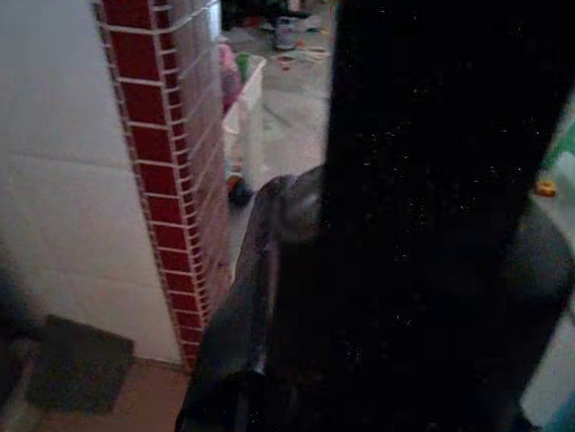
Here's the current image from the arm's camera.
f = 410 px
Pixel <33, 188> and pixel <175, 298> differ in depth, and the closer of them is pixel <33, 188>.
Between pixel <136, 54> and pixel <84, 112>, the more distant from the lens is pixel <84, 112>.
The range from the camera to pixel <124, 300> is 72.5cm.
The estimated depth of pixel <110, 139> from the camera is 49.1cm.
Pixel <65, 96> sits 46.7cm from the camera.
